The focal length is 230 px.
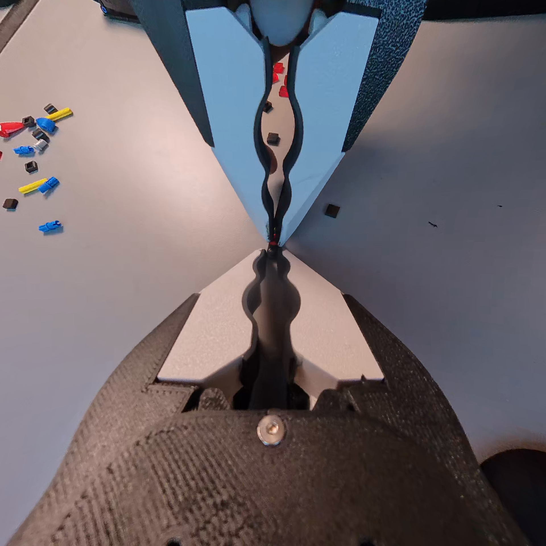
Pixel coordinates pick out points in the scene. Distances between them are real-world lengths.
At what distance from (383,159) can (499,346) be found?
0.458 ft

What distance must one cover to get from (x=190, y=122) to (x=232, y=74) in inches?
5.41

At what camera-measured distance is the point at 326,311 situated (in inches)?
3.44

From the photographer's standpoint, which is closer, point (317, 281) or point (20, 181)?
point (317, 281)

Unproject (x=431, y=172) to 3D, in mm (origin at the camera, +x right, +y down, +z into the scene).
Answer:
(113, -72, 163)

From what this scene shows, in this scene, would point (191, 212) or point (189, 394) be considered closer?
point (189, 394)

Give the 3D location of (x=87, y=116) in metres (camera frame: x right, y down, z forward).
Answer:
(-0.168, -0.142, 0.208)

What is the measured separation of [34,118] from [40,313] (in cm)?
19.1

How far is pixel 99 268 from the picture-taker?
164mm

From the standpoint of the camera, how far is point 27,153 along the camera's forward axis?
0.201 metres

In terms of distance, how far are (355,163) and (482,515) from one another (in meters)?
0.182

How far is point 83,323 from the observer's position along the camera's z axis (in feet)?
0.504

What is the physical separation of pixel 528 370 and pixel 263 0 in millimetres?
215

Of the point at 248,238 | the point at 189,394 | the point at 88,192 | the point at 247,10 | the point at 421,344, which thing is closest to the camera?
the point at 189,394

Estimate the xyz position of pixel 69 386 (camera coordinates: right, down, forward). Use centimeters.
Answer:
(-12.7, 7.1, 14.3)

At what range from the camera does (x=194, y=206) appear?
0.173 meters

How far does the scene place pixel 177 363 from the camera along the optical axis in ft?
0.223

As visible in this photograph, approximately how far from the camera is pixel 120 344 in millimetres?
148

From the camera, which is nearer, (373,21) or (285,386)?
(373,21)

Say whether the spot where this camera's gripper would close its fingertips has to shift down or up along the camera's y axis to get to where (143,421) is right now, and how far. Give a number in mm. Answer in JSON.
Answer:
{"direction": "down", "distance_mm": 50}

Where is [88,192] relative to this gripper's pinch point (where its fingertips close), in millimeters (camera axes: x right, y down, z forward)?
(-148, -50, 31)

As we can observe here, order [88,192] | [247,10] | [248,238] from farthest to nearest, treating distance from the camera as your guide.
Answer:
[88,192]
[248,238]
[247,10]

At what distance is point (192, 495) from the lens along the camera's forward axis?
4.1cm

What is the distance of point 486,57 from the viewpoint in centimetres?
18.8

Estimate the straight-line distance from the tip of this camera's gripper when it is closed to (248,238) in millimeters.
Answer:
22

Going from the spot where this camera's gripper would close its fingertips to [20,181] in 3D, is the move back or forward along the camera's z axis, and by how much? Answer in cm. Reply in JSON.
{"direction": "forward", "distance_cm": 4.0}

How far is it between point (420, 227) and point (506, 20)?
216 millimetres
